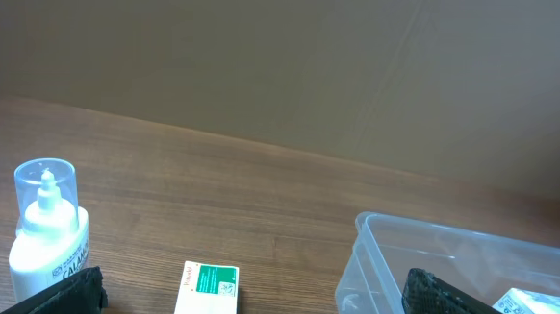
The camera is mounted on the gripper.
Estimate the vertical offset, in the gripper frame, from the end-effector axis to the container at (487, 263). Move the gripper 151 mm down.
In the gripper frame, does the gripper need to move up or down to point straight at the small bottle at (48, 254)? Move down.
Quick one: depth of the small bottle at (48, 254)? Roughly 185 mm.
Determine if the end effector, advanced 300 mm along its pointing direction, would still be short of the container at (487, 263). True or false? false
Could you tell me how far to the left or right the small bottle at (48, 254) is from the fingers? Roughly 123 mm left.
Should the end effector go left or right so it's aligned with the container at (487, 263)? Right, that's it.
